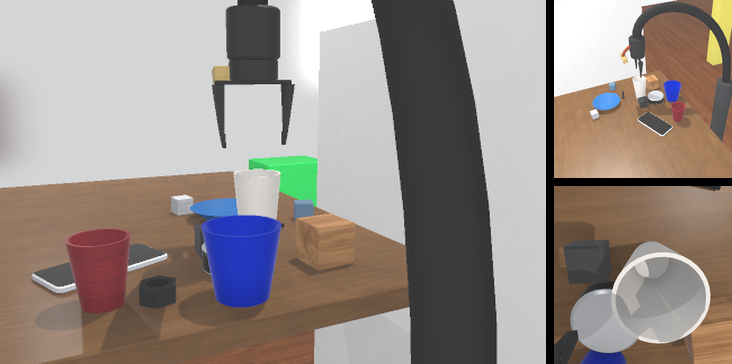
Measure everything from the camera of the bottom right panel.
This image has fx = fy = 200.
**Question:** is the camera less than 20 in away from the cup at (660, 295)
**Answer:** yes

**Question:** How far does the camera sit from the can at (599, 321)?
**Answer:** around 9.2 in

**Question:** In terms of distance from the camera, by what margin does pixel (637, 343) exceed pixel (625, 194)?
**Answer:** around 2.3 in

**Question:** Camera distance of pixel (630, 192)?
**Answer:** around 8.8 in

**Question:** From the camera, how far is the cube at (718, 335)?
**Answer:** around 8.5 in

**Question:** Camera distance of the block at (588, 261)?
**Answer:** around 8.1 in

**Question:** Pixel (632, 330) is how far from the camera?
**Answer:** around 5.8 in

